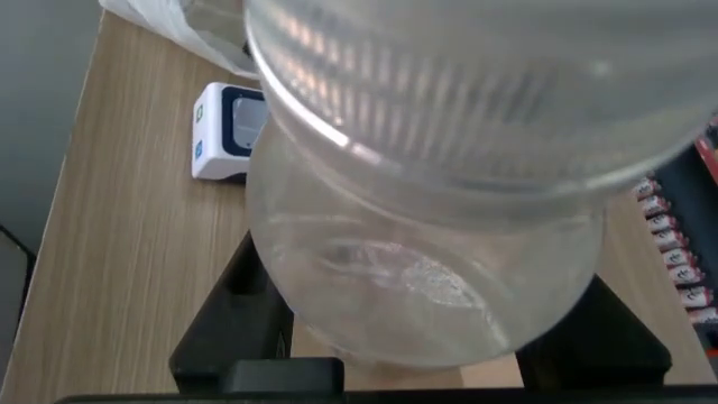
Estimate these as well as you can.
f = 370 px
In this image, the spot at pixel (173,18) is behind the spot at pixel (92,320) by roughly 8.4 cm.
In the depth comparison of the spot at pixel (171,45) and the spot at pixel (91,185), the closer one is the spot at pixel (91,185).
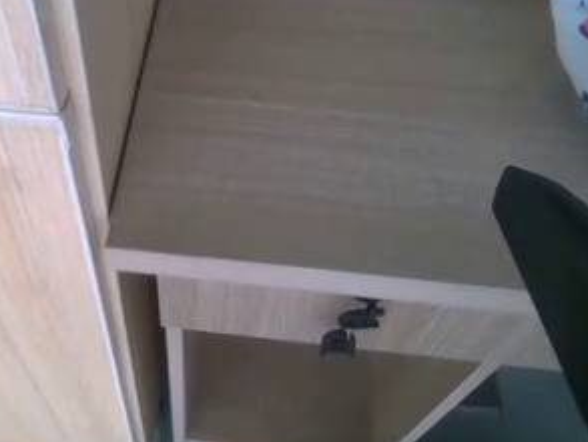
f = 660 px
In the depth comparison of the spot at pixel (9,177) and the spot at pixel (386,258), the closer one is the spot at pixel (9,177).
